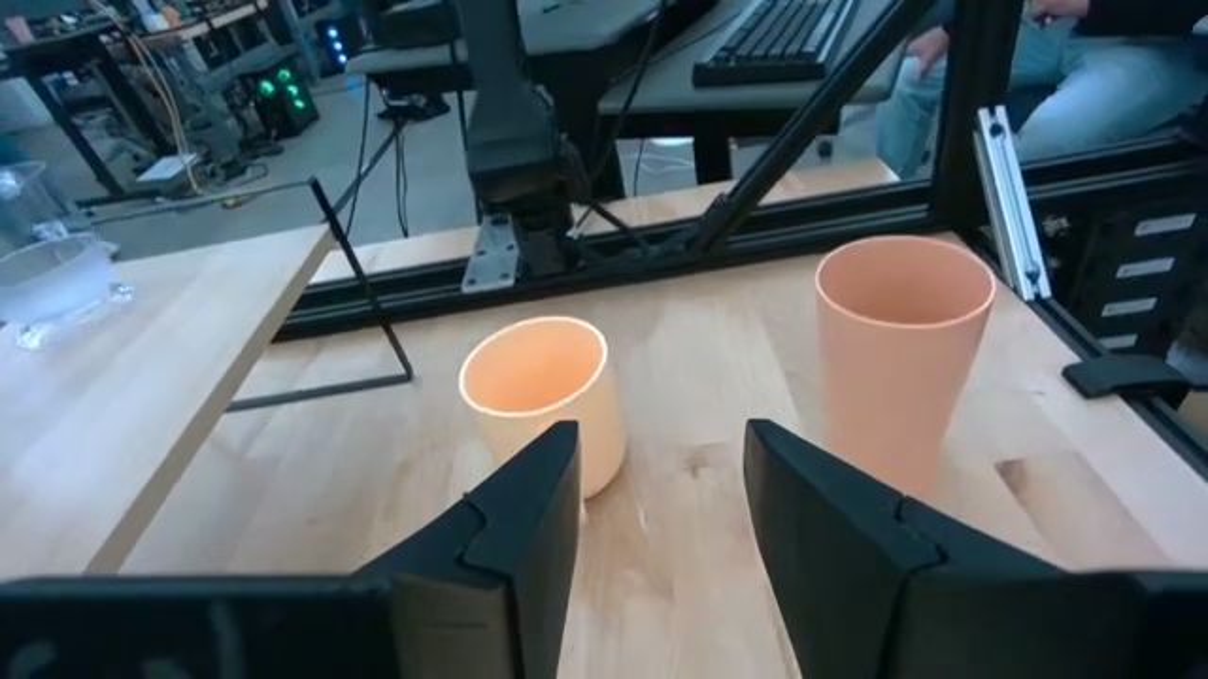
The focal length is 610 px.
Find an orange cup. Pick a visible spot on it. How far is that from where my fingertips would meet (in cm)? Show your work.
Where the fingertips would meet: pixel (665, 452), depth ~ 11.0 cm
Orange cup: pixel (903, 285), depth ~ 31.2 cm
Forward = object depth - fingertip depth = 31.2 - 11.0 = 20.2 cm
Right of the fingertips ~ 14.1 cm
Down from the fingertips ~ -5.0 cm
Total distance = sqrt(forward**2 + right**2 + down**2) = sqrt(20.2**2 + 14.1**2 + (-5.0)**2) = 25.1 cm
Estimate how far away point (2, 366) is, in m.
0.338
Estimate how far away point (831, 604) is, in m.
0.074
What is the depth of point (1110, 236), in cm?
52.6
